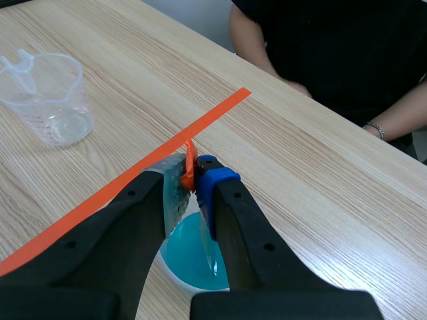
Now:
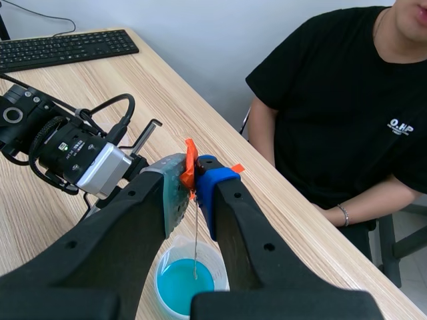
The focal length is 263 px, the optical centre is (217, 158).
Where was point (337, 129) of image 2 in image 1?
[357, 23]
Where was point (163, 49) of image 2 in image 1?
out of view
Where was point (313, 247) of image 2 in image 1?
[361, 169]
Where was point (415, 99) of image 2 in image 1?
out of view
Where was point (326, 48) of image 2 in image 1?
out of view
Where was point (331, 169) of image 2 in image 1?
[355, 79]
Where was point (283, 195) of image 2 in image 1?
[308, 114]
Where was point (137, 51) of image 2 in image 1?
out of view
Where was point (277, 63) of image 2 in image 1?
out of view
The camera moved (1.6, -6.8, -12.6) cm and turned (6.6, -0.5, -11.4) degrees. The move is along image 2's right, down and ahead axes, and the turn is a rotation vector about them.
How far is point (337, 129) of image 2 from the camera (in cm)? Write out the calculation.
Match in image 1: (357, 23)
Lens distortion: small
Corrected for the turn = (357, 23) rotated by (-6.6, 0.5, 11.4) degrees = (374, 87)
Disparity in y = 87 - 129 = -42 px
Pixels from centre = 87 - 158 = -71 px
Depth = (focal length × move down - pixels from centre × move ahead) / disparity = (263 × (-6.8) - (-71) × (-12.6)) / (-42) = (-1788.4 - 894.6) / (-42) = -2683 / (-42) = 63.9 cm
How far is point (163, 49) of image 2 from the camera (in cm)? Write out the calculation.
Match in image 1: out of view, so can't triangulate
Depth by eye ≈ 90.8 cm
